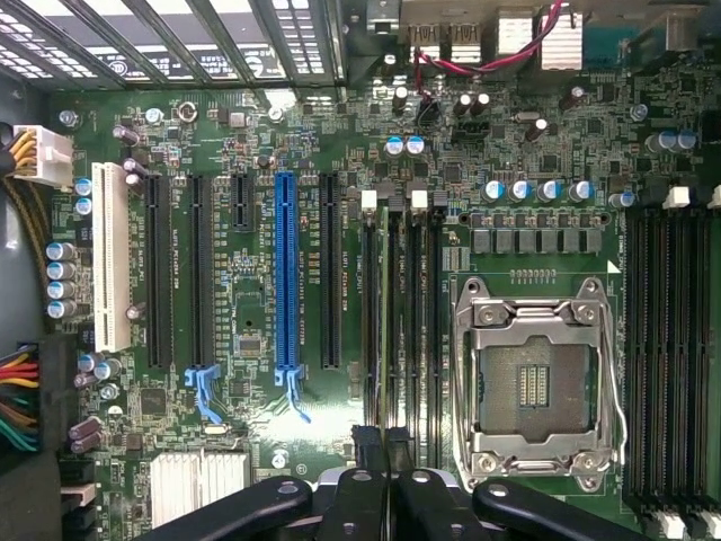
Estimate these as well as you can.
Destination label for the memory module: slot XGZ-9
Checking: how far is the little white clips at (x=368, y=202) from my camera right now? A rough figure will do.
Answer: 8 inches
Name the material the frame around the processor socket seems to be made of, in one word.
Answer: Metal
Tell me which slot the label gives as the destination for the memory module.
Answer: The memory module should go in slot XGZ-9.
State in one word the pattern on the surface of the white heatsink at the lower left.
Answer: Ridged
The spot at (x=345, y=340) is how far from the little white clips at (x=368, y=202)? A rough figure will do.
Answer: 3 inches
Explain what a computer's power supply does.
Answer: It converts mains electricity into the lower DC voltages that the computer's parts need.
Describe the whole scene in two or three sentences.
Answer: A green computer motherboard is mounted inside a metal case, with a row of expansion slots on the left, memory slots in the middle and on the right, and an open processor socket with a metal frame. A black gripper reaches in from the bottom edge, near the memory slots in the middle. Coloured power cables run along the left side, and a red and black wire crosses the top.
